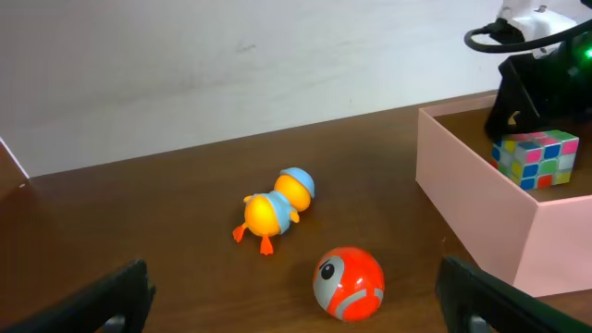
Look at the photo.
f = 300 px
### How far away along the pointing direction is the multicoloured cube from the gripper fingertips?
In the gripper's forward direction, the gap from the tips to the multicoloured cube measures 7.7 inches.

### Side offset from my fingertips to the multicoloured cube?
For the fingers to line up with the multicoloured cube, the hand should shift 9.1 inches to the right.

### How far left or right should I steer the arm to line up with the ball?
The left-right offset of the ball with respect to the end effector is 1.5 inches to the right.

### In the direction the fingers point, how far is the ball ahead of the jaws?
For the fingertips to be even with the ball, the arm must advance 3.7 inches.

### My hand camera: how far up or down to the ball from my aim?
The gripper-frame vertical offset from the gripper line to the ball comes out to 4.1 inches down.

